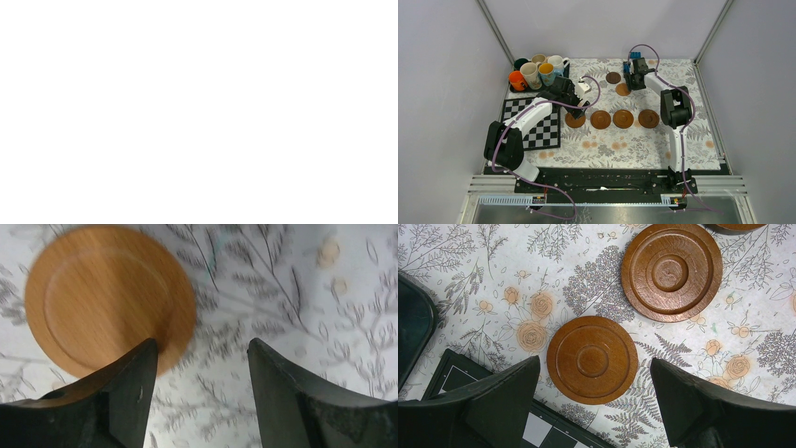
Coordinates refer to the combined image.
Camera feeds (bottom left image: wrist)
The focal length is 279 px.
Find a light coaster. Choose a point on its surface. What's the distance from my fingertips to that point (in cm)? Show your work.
Where the fingertips would meet: pixel (202, 344), depth ≈ 14.9 cm
Light coaster: pixel (109, 297), depth ≈ 14.4 cm
Ahead = object depth - fingertip depth = 14.4 - 14.9 = -0.5 cm
Right of the fingertips ≈ -4.8 cm
Down from the fingertips ≈ -2.5 cm
Total distance = sqrt(ahead^2 + right^2 + down^2) = sqrt((-0.5)^2 + (-4.8)^2 + (-2.5)^2) = 5.4 cm
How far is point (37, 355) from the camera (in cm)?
16.1
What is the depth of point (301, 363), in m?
0.160
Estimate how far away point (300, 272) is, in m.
0.143
